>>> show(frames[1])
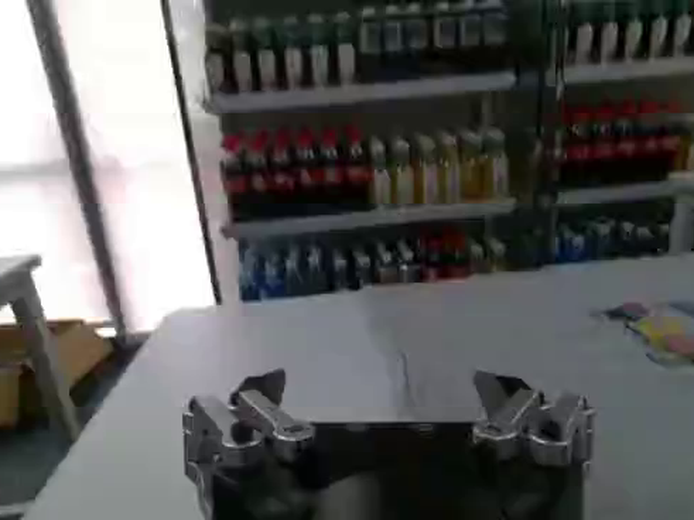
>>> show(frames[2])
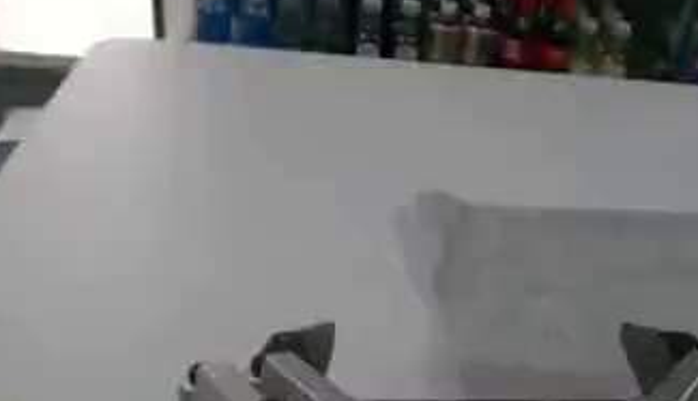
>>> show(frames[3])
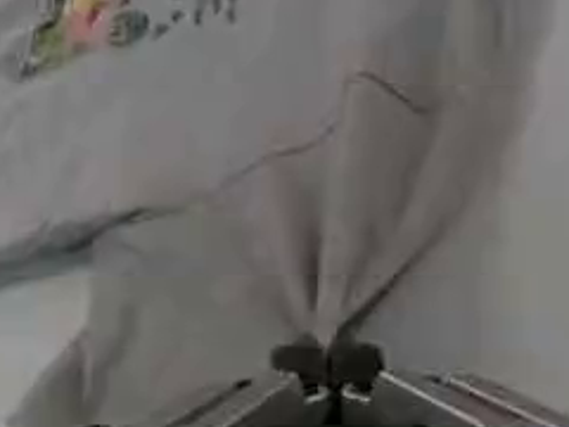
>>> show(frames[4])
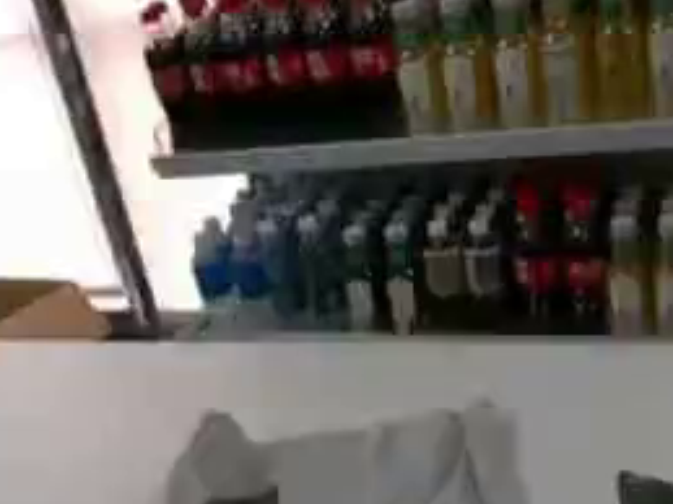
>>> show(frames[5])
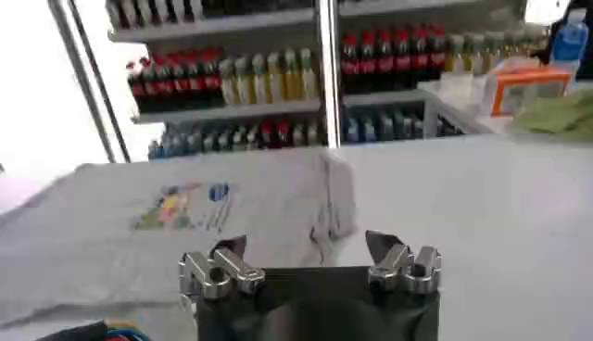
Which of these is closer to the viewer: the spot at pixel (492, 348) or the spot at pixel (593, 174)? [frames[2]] spot at pixel (492, 348)
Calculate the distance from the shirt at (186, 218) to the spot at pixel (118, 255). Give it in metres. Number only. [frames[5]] 0.082
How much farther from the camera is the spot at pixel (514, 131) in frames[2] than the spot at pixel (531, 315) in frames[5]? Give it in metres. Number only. 0.270
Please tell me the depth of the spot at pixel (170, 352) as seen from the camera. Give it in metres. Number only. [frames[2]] 0.318
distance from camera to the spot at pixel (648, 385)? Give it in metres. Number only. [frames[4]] 0.450
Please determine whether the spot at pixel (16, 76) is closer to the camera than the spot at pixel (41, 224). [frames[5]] No
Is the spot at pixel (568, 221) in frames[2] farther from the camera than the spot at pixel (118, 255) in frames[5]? Yes
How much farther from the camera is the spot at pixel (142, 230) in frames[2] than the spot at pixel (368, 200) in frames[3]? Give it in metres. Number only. 0.113
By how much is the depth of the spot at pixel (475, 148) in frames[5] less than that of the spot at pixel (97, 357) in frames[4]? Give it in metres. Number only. 0.184
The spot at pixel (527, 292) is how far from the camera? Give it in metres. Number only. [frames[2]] 0.362
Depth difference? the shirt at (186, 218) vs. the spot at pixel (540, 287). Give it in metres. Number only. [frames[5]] 0.127
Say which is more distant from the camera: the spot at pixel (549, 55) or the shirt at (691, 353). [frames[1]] spot at pixel (549, 55)
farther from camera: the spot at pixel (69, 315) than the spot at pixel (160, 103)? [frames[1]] Yes
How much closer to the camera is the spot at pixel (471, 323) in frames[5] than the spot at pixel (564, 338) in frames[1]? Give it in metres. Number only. 0.209
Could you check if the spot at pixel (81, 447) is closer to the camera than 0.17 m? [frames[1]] No
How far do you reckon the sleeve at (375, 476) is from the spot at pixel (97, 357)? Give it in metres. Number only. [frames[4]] 0.287
